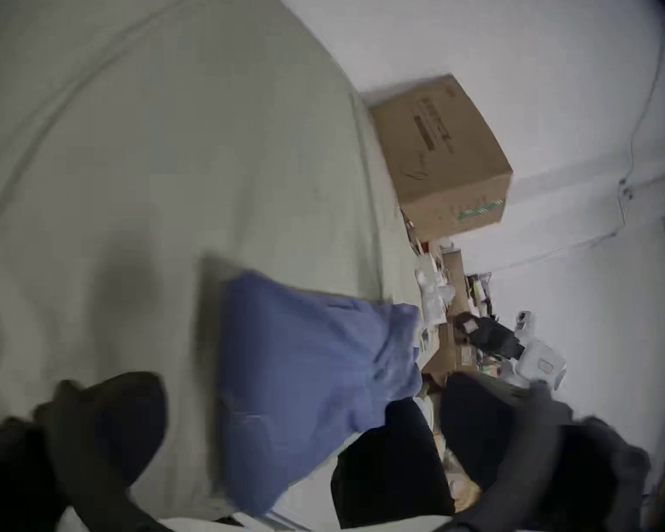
How much farther from the camera is the point at (433, 87) than the point at (497, 330) in mm? Answer: about 621 mm
How far into the scene is the point at (276, 215), counting from the camera in mm? Answer: about 226 mm
Compare the depth of the point at (293, 180) and the point at (111, 157). Which is farther? Answer: the point at (293, 180)
How much farther into the scene does the point at (406, 74) lie than the point at (162, 240) in mm? Answer: about 804 mm
What distance is there between the point at (276, 215) and the point at (497, 330) in mm? Answer: about 375 mm
How far is the point at (406, 74) to the point at (111, 157) in mm? Answer: about 1289 mm
I need the actual distance from the point at (293, 180) to the point at (433, 87), not the on-screen one. I need it in mm. Answer: about 1188 mm
